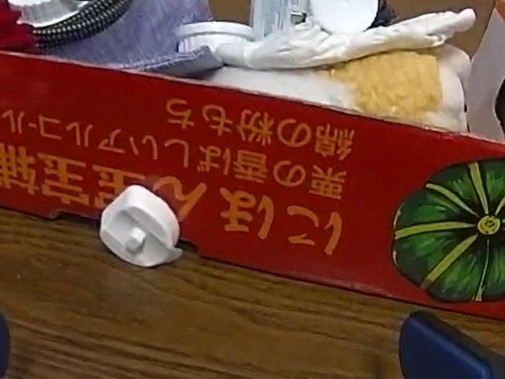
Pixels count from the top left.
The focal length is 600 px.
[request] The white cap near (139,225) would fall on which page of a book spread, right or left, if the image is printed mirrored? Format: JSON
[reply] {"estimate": "right"}
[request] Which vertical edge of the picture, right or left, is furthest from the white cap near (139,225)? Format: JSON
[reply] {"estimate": "right"}
